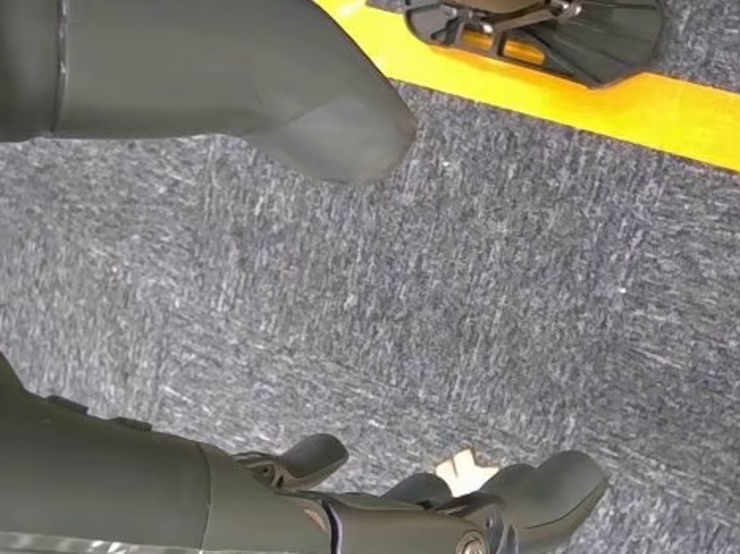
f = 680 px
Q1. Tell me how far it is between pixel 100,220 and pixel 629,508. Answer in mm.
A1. 760 mm.

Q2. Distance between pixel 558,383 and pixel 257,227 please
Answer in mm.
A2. 399 mm.

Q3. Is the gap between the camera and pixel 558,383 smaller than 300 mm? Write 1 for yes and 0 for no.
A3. 0

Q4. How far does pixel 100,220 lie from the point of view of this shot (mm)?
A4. 957 mm.

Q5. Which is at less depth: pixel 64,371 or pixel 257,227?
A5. Pixel 257,227.

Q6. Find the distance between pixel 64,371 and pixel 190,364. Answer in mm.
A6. 243 mm.

